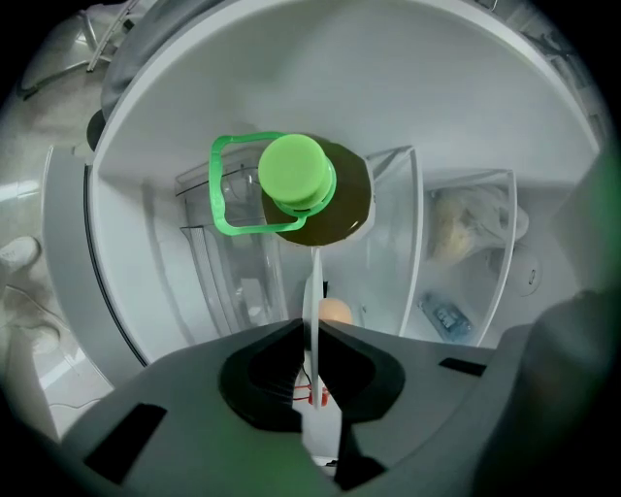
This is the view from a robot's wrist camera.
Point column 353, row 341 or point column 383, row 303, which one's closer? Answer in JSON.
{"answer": "point column 353, row 341"}

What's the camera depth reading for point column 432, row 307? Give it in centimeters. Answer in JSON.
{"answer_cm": 36.5}

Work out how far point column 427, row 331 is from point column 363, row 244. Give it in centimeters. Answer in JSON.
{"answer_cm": 31.7}

